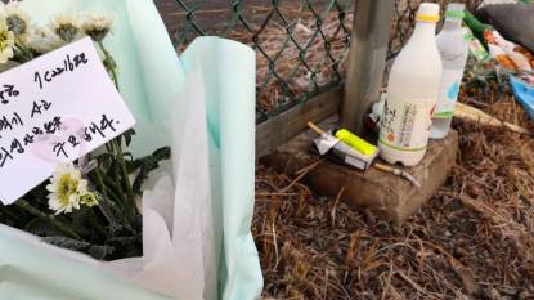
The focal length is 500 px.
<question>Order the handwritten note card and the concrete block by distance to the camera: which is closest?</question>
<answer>The handwritten note card is nearer.</answer>
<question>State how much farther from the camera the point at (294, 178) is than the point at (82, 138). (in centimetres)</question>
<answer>That's about 46.2 cm.</answer>
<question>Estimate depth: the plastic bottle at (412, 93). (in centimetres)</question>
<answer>68.4 cm from the camera.</answer>
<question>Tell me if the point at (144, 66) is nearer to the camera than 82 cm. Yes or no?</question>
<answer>Yes</answer>
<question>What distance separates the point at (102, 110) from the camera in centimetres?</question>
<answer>Maybe 36.3 cm.</answer>
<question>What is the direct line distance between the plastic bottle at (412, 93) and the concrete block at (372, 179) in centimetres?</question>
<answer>That's roughly 13.7 cm.</answer>
